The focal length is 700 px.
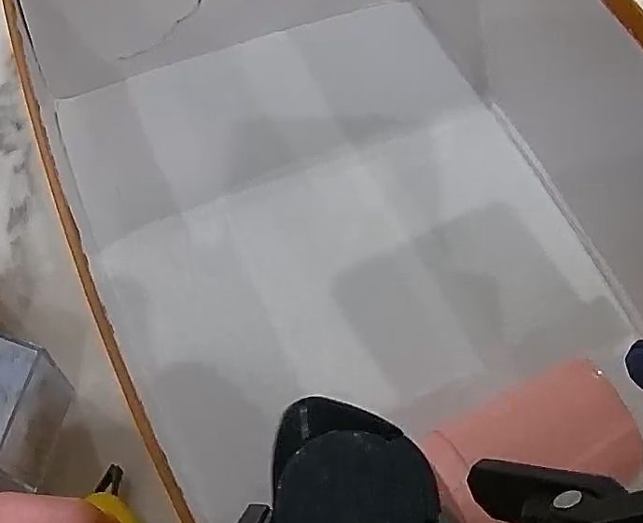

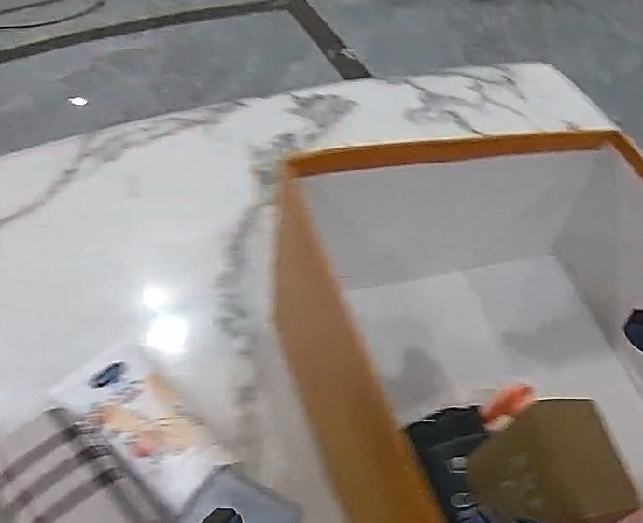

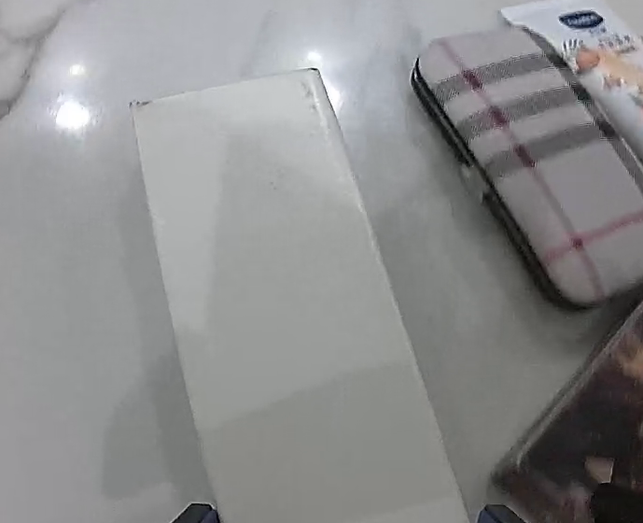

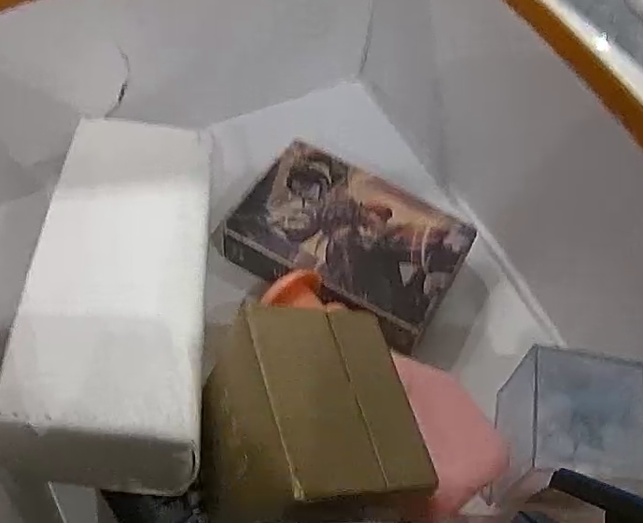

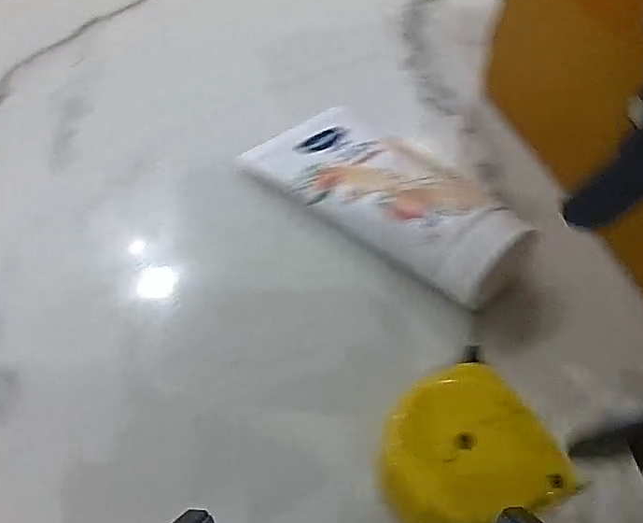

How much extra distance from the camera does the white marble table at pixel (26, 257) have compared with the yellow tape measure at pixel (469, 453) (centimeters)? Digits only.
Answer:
6
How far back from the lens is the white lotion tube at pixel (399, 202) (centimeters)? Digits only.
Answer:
24
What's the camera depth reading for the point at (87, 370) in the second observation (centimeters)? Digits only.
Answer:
37
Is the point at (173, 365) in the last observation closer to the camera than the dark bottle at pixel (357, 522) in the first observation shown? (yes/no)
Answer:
no
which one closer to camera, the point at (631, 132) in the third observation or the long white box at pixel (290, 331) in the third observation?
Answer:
long white box at pixel (290, 331) in the third observation
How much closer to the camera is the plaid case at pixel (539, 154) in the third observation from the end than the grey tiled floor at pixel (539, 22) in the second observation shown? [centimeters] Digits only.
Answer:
141
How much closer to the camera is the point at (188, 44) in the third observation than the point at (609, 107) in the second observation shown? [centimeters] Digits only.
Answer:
115
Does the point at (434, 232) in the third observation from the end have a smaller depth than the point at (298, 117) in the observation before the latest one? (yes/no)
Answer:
yes
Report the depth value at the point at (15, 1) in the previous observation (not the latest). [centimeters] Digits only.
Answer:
22
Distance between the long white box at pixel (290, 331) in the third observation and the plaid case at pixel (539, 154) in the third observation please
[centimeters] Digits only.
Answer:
11
